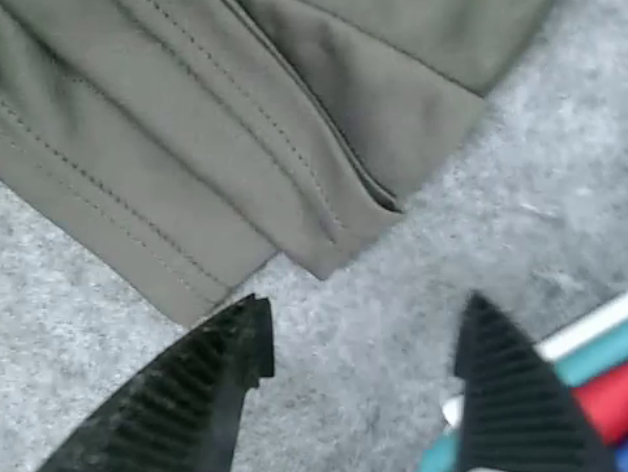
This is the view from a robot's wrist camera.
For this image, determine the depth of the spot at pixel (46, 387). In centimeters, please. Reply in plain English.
19.5 centimetres from the camera.

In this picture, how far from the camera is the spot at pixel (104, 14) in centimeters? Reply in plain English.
I'd estimate 15.1 centimetres.

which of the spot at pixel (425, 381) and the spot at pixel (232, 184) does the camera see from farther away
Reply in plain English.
The spot at pixel (425, 381) is further.

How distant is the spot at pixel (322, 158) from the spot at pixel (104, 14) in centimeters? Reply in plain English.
6.7 centimetres

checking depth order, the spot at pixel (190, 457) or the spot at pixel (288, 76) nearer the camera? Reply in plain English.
Should be the spot at pixel (190, 457).

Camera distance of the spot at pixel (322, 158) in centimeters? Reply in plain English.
The spot at pixel (322, 158) sits about 16.6 centimetres away.

